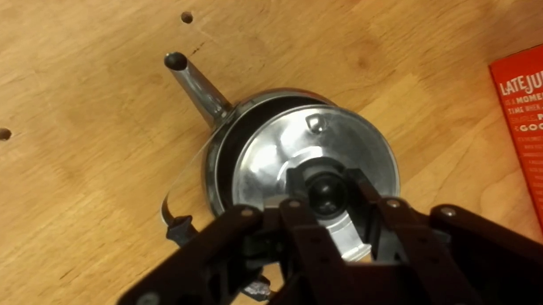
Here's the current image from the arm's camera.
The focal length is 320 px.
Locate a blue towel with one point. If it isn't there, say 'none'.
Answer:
none
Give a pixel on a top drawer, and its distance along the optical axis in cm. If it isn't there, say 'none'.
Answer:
none
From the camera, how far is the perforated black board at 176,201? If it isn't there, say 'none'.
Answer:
none
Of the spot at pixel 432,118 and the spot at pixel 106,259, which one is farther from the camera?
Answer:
the spot at pixel 432,118
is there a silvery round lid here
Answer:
yes
